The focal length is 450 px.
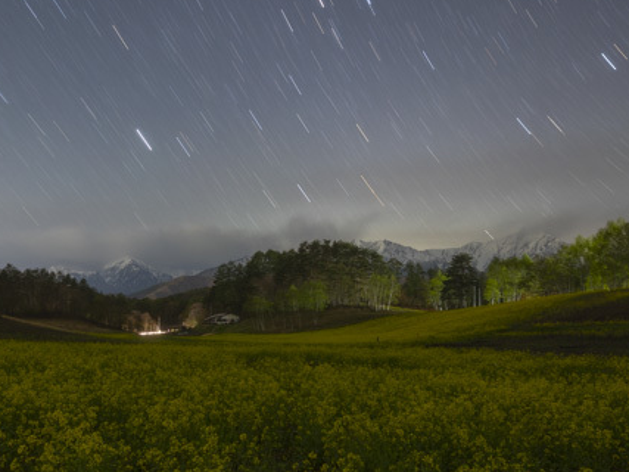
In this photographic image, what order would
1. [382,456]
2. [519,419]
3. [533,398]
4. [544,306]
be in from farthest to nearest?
[544,306] → [533,398] → [519,419] → [382,456]

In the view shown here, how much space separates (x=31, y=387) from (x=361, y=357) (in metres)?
19.6

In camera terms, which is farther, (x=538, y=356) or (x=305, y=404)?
(x=538, y=356)

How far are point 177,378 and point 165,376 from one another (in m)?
0.69

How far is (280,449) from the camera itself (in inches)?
380

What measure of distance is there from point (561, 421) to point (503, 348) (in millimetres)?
24786

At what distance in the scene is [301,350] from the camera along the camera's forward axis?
33356 mm

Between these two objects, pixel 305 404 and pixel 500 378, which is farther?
pixel 500 378

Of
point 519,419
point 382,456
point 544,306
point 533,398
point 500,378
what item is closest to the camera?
point 382,456

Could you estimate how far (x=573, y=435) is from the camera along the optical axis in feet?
33.6

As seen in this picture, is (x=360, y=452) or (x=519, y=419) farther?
(x=519, y=419)

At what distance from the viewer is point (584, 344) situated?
34024 millimetres

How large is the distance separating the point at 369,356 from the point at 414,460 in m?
21.6

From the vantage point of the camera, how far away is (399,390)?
14.7 metres

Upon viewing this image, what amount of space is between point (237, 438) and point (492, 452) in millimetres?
5090

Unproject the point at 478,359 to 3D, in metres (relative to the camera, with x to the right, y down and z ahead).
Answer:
(9.21, 7.40, 27.19)

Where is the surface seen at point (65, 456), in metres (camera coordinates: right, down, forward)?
(-4.03, 3.57, 6.56)

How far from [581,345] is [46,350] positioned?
36048 millimetres

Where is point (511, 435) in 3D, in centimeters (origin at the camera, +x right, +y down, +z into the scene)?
(403, 427, 974)

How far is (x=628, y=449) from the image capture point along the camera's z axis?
10.1 m

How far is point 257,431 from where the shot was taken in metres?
10.4

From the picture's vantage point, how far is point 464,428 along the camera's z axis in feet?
32.2

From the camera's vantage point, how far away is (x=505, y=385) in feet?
52.1
